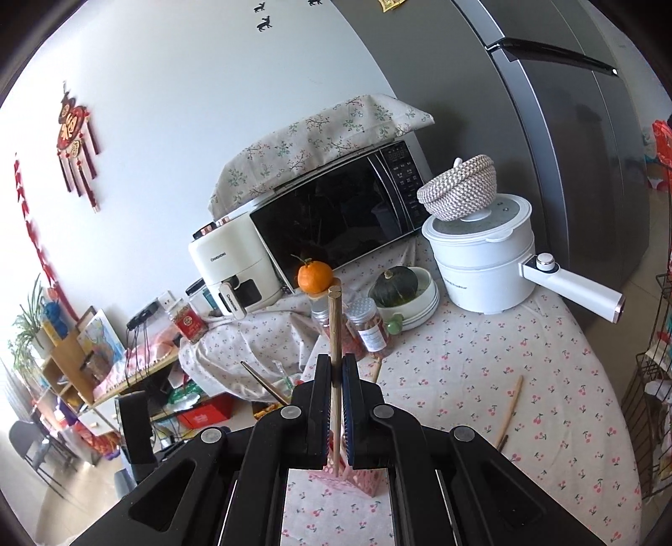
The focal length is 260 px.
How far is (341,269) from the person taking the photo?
2.388ft

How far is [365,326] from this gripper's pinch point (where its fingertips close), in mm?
353

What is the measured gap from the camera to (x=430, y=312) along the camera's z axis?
52.1 centimetres

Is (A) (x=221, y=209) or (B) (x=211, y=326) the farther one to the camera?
(B) (x=211, y=326)

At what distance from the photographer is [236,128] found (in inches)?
30.45

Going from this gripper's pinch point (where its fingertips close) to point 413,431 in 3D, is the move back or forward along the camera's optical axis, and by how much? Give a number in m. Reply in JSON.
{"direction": "back", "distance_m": 0.063}

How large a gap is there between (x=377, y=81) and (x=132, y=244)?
1231 millimetres

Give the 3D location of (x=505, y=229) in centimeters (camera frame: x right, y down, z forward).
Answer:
(27.0, -10.6, 34.4)

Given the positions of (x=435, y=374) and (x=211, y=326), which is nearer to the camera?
(x=435, y=374)

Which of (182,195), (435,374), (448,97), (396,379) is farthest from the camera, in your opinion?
(182,195)

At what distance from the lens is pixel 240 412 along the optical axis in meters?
1.025

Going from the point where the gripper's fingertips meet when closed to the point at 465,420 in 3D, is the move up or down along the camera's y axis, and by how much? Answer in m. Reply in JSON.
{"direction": "down", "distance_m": 0.146}

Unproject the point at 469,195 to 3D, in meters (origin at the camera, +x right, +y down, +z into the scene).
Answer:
(0.227, -0.173, 0.383)

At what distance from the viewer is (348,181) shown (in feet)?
1.951

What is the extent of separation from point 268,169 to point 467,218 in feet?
1.470

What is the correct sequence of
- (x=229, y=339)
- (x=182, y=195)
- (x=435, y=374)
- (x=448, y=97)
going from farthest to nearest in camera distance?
1. (x=182, y=195)
2. (x=229, y=339)
3. (x=448, y=97)
4. (x=435, y=374)

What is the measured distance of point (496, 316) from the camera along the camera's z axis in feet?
1.460

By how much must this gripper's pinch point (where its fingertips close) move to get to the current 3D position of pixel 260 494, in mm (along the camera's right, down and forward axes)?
(-18, 8, -86)

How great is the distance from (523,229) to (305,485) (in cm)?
56.2

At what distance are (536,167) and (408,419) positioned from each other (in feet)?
1.945

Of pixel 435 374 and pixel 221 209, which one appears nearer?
pixel 435 374

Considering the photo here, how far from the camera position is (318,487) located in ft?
1.050

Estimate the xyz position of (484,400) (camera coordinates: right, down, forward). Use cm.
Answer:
(22.2, 15.9, 32.4)

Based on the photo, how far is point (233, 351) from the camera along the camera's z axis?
0.755 metres

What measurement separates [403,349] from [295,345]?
0.373 metres

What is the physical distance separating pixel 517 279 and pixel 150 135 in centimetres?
131.4

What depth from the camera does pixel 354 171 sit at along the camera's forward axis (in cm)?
58.5
